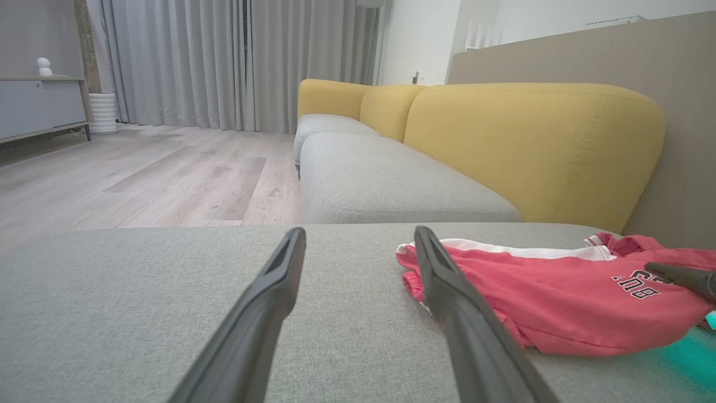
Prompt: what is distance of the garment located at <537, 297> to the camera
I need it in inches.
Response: 9.1in.

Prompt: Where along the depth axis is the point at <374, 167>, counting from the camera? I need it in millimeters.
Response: 819mm.

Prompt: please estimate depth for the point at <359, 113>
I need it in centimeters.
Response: 268.3cm.

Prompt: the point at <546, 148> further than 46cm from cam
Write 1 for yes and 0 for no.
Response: 1

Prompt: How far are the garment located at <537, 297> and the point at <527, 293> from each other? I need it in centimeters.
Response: 0.8cm.

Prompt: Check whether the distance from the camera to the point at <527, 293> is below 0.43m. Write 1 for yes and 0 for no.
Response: 1

